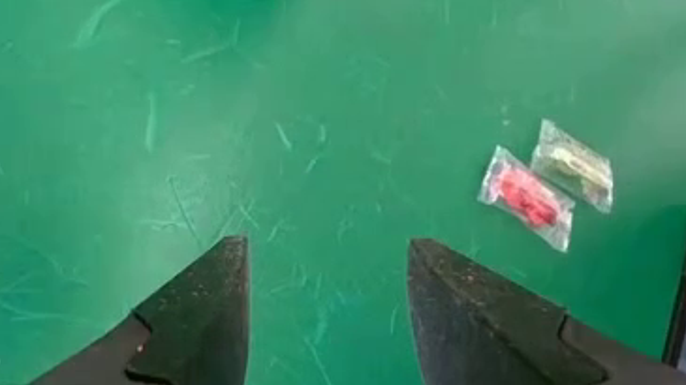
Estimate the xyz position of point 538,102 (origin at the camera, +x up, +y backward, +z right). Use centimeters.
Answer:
(6.1, -42.3, 13.0)

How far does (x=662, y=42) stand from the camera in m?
0.483

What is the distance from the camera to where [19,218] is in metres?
0.273

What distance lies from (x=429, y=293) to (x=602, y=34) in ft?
1.367

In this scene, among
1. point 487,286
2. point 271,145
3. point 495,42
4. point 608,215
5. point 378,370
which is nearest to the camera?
point 487,286

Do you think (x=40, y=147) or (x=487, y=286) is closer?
(x=487, y=286)

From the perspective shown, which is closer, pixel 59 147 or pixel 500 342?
pixel 500 342

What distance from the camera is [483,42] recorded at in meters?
0.404

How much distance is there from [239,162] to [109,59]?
0.086 m

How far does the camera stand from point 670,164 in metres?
0.480

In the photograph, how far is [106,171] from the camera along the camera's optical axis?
29.2cm

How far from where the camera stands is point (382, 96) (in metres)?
0.367

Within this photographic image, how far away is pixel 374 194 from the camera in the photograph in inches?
14.30

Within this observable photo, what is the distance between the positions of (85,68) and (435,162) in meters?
0.211

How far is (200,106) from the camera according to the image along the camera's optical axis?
1.034 feet

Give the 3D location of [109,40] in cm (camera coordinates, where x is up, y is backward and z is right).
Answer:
(7.7, -29.4, -11.8)

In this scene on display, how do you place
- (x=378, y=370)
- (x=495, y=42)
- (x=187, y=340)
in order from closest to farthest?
(x=187, y=340) < (x=378, y=370) < (x=495, y=42)

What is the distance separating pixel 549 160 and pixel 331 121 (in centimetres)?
16.0

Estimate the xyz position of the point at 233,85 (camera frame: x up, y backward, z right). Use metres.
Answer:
(0.058, -0.324, -0.060)

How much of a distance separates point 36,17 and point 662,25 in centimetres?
44.4

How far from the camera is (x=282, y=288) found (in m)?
0.335

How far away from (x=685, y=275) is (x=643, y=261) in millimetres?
43

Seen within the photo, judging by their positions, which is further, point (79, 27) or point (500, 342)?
point (79, 27)
